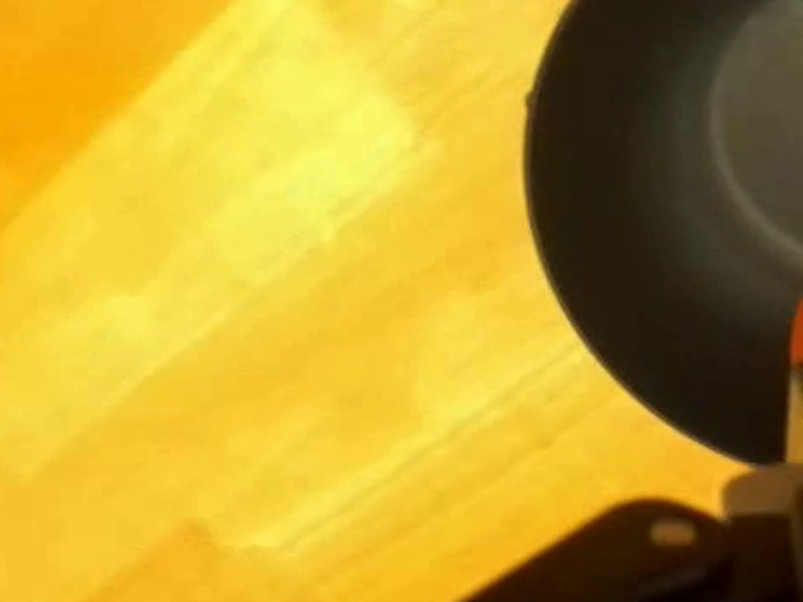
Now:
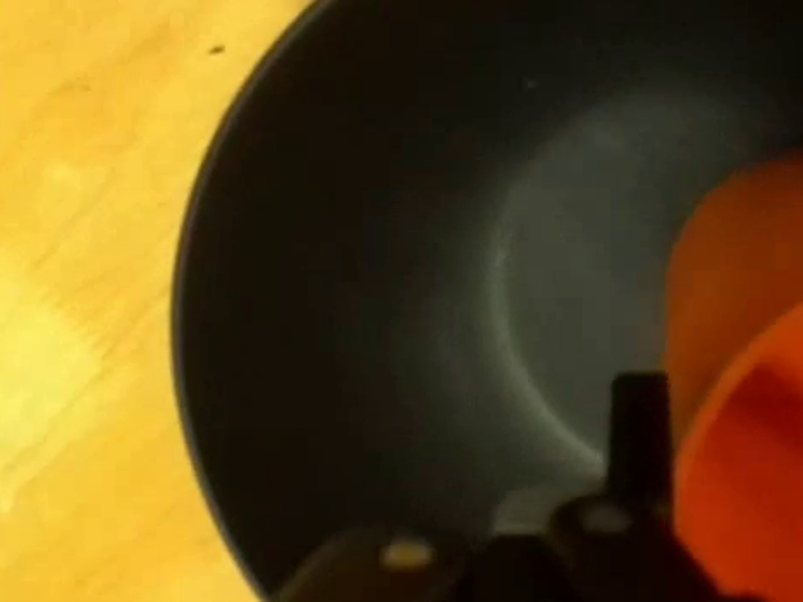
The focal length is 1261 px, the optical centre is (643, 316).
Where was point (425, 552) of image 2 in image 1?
on the gripper
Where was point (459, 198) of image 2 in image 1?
[702, 37]
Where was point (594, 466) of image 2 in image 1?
[771, 237]
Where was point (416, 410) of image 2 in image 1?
[657, 186]
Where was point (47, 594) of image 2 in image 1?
[349, 306]
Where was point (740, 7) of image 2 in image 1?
out of view
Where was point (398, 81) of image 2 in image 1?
out of view
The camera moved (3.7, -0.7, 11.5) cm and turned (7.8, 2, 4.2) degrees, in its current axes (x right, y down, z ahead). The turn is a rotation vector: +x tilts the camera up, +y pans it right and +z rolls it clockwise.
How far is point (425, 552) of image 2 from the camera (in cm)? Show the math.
Match in image 1: it moves with the camera, so can't triangulate
Depth by eye ≈ 11.6 cm
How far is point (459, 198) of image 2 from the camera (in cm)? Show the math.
Match in image 1: (702, 37)
Lens distortion: small
Without the rotation = (702, 37) rotated by (-7.8, -2, -4.2) degrees = (643, 211)
Parallax in x = 643 − 459 = 184 px
Pixels from centre = 643 − 643 = 0 px
Depth = (focal length × move right − pixels from centre × move ahead) / parallax = (1261 × 3.7 − 0 × 11.5) / 184 = (4665.7 − 0) / 184 = 4665.7 / 184 = 25.4 cm
